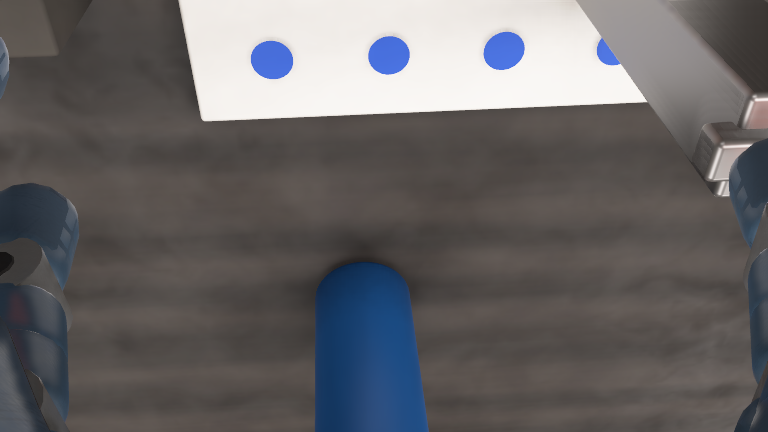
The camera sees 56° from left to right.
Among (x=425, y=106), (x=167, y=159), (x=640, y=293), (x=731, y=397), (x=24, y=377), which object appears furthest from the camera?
(x=731, y=397)

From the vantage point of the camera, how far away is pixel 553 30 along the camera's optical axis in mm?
308

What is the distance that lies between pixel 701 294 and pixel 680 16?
287 millimetres

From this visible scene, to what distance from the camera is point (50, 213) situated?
0.139m

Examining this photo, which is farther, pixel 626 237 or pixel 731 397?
pixel 731 397

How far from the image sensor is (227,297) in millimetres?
410

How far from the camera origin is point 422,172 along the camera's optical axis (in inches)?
14.35

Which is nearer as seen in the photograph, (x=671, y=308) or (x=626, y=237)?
(x=626, y=237)

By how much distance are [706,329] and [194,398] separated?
33.2 centimetres

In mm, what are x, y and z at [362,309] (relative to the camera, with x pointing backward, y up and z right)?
(-368, -48, -11)

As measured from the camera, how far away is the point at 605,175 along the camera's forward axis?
37.4 cm

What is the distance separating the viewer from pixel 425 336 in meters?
0.443

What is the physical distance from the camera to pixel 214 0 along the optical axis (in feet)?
0.947

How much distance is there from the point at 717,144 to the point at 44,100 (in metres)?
0.283

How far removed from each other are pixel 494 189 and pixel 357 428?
0.141 metres

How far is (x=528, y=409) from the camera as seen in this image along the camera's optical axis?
498 mm

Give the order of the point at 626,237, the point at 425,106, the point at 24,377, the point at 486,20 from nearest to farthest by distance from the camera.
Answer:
the point at 24,377 → the point at 486,20 → the point at 425,106 → the point at 626,237

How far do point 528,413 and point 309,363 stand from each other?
0.533 feet

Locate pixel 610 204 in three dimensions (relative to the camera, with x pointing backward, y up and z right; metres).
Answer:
(-0.387, 0.006, 0.122)

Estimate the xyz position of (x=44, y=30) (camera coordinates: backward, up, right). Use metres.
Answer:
(-0.247, 0.064, -0.117)

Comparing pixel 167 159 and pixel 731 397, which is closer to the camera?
pixel 167 159

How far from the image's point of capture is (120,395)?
0.458m

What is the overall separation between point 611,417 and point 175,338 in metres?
0.307
